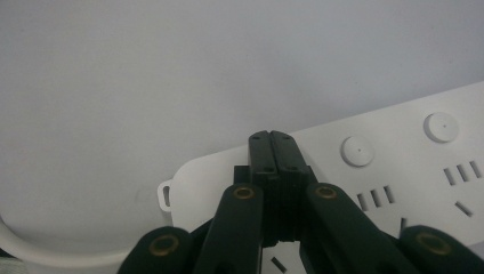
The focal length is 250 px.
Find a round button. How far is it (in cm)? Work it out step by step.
Pixel: (441, 127)
Opposite edges: (424, 127), (458, 127)
Size in the image = 458 − 424 = 34 px
Actual size ≈ 1.6 cm
Depth = focal length × actual size / size in the image = 250 × 1.6 / 34 = 11.8 cm
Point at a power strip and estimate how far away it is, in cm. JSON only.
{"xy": [398, 153], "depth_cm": 11.4}
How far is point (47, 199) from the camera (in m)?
0.138
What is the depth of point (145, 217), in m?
0.135
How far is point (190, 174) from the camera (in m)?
0.111
